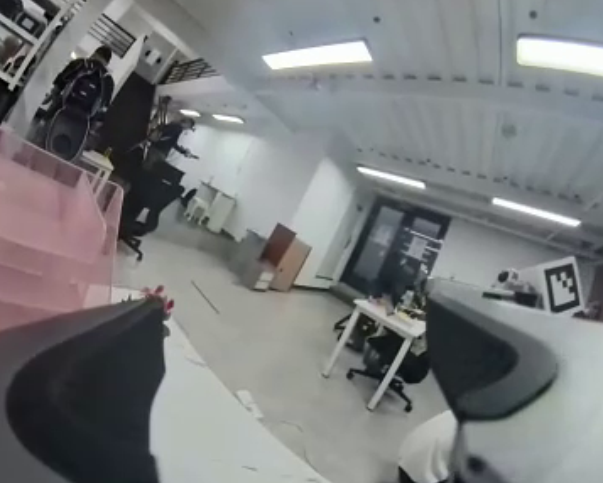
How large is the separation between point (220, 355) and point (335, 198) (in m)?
3.61

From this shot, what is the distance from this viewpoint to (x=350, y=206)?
211.73 inches

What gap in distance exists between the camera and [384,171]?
387.8 centimetres

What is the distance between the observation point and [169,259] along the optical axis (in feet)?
10.13

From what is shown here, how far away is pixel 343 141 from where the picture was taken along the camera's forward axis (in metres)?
4.29

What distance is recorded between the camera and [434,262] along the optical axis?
5.25 meters

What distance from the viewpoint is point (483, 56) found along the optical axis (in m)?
1.35

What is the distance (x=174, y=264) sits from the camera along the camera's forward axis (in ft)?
9.96

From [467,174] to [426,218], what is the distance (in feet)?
7.10

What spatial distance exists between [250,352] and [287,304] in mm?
1736

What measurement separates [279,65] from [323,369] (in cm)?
300.1

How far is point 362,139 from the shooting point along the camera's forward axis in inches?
154.23

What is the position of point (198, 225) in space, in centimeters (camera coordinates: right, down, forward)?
(-186.5, -24.4, 445.6)

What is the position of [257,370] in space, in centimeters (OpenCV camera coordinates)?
(-33.2, 101.6, 195.8)

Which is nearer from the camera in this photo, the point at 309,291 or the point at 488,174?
the point at 488,174

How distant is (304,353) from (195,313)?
1.15 m

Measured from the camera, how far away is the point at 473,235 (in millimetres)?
4802

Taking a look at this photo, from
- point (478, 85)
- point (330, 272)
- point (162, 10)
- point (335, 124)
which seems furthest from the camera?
point (330, 272)

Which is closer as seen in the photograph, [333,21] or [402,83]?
[333,21]

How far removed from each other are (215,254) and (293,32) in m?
3.65

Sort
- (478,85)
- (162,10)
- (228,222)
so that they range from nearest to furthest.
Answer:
(478,85)
(162,10)
(228,222)

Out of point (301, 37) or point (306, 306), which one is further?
point (306, 306)

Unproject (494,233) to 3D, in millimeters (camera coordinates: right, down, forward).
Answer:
(3916, 19, 4568)
